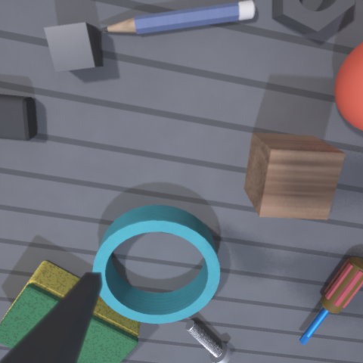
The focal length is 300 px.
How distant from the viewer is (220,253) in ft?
0.801

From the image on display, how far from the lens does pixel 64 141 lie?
20.6cm

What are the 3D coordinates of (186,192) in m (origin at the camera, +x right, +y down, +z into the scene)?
(0.004, 0.008, 0.223)

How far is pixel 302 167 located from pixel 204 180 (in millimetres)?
71

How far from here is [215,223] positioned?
0.767 feet

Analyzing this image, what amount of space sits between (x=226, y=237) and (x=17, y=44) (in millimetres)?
195

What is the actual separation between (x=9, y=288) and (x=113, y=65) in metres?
0.202

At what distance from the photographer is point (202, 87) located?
195 mm

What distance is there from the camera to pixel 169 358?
288mm

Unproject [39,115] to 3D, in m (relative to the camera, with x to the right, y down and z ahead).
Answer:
(-0.094, -0.044, 0.199)

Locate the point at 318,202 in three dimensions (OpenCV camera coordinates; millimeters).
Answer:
(82, 13, 181)

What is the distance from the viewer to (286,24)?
0.589 ft

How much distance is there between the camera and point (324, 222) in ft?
0.774

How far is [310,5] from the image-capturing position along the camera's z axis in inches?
7.06

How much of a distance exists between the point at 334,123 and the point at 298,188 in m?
0.064

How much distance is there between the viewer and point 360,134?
0.688 feet

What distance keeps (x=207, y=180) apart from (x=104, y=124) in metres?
0.082
